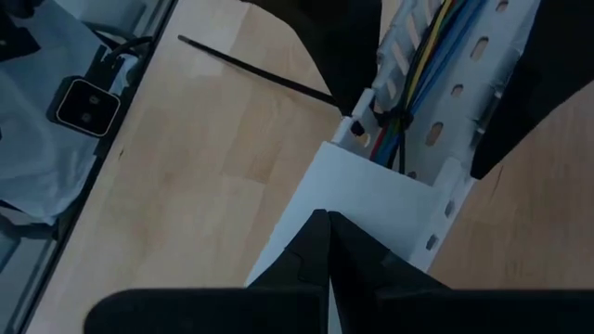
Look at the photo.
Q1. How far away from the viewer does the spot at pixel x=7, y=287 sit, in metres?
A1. It's about 0.286 m away.

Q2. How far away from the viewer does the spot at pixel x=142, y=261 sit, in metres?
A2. It's about 0.231 m away.

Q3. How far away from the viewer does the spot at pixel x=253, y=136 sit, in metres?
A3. It's about 0.213 m away.

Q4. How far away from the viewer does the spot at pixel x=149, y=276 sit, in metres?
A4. It's about 0.222 m away.

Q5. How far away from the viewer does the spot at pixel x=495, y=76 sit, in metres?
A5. It's about 0.104 m away.

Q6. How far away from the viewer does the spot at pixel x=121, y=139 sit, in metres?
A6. It's about 0.290 m away.

